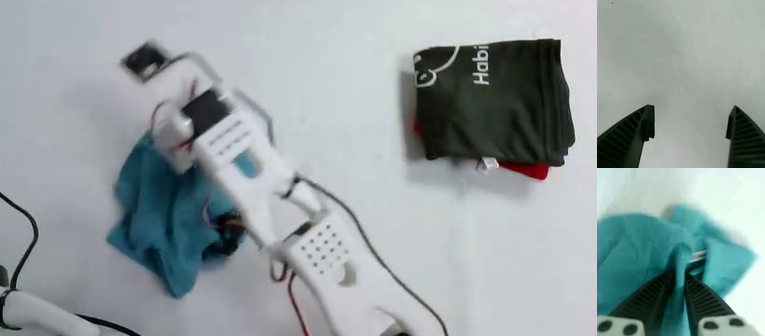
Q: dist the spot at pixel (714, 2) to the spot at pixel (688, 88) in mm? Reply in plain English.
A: Roughly 70 mm in a straight line.
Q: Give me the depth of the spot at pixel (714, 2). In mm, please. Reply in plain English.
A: The spot at pixel (714, 2) sits about 170 mm away.
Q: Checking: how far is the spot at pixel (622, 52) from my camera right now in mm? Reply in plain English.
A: It's about 191 mm away.
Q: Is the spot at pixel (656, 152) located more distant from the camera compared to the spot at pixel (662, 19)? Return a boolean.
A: True
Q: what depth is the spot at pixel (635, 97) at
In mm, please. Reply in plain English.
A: 199 mm from the camera.
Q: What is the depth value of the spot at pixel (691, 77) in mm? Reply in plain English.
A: 187 mm.
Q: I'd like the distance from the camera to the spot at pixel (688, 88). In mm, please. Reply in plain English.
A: 189 mm from the camera.
